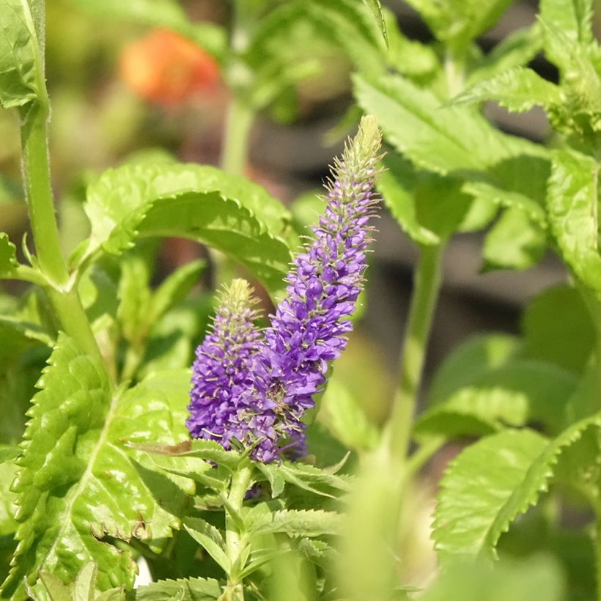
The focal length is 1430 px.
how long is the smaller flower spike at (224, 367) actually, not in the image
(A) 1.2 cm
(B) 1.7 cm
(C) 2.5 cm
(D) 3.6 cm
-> (D) 3.6 cm
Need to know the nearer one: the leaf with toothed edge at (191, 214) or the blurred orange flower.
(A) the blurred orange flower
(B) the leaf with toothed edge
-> (B) the leaf with toothed edge
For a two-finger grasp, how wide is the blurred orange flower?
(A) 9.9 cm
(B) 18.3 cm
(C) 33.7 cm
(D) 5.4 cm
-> (D) 5.4 cm
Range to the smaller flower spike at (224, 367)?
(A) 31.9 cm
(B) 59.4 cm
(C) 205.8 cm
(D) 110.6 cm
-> (A) 31.9 cm
